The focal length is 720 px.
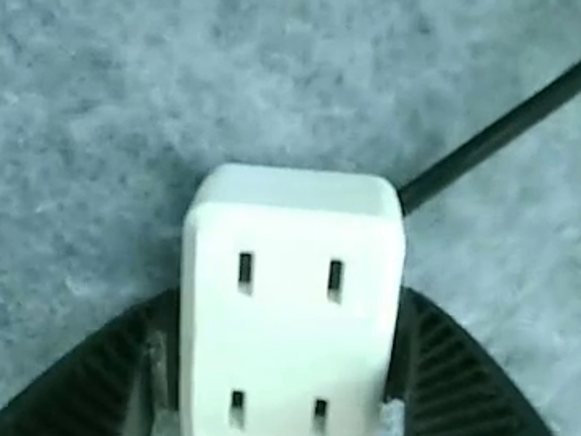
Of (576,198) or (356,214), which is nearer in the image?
(356,214)

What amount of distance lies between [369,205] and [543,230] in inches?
1.58

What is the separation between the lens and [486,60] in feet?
0.371

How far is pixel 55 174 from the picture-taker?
11.0cm

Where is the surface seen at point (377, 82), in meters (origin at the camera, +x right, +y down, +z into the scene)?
(0.013, -0.021, 0.112)

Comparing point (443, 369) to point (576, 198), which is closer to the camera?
point (443, 369)

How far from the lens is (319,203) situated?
9.9 cm

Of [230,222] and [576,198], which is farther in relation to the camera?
[576,198]

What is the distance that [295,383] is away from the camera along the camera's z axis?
10.7cm

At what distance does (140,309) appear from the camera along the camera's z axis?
111mm

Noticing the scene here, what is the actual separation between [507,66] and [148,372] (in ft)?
0.234

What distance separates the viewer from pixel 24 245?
11.4cm

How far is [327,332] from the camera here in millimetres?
103

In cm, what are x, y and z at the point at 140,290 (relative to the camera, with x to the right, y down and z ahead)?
(-2.5, 1.2, 11.9)

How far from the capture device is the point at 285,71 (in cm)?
10.9

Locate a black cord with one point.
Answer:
(580, 81)

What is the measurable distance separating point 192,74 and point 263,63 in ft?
0.035

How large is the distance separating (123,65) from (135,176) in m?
0.017

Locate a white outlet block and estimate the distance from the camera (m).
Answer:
(290,330), 0.103 m
